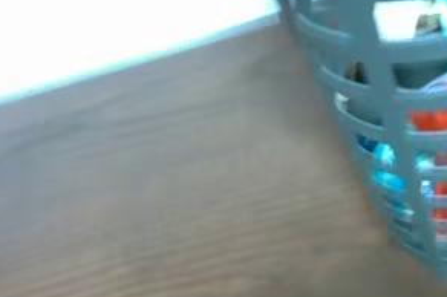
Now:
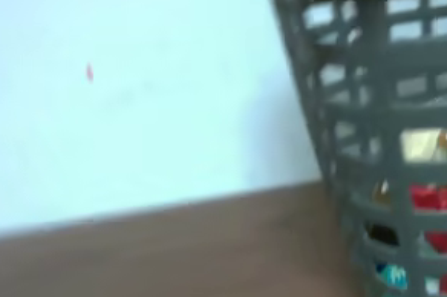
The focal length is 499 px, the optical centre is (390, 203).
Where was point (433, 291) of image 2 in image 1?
[430, 192]
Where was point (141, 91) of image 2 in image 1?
out of view
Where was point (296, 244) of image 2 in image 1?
[276, 96]
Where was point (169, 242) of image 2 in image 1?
[141, 103]
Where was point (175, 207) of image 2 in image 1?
[137, 58]
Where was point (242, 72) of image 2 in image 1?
out of view
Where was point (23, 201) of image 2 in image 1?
out of view
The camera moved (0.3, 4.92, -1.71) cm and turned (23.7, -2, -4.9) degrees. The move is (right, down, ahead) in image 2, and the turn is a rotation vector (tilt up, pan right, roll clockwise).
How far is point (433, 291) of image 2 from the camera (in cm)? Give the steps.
Same point in image 1: (430, 192)
Lens distortion: small
Corrected for the turn = (430, 192) rotated by (-23.7, 2, 4.9) degrees = (443, 414)
Disparity in y = 414 - 291 = 123 px
Pixels from centre = 414 - 203 = 211 px
Depth = (focal length * move down - pixels from centre * move ahead) / disparity = (499 * 4.92 - 211 * (-1.71)) / 123 = (2455.08 - (-360.81)) / 123 = 2815.89 / 123 = 22.9 cm
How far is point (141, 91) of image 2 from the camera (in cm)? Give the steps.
Same point in image 1: out of view, so can't triangulate
Estimated depth ≈ 55.2 cm
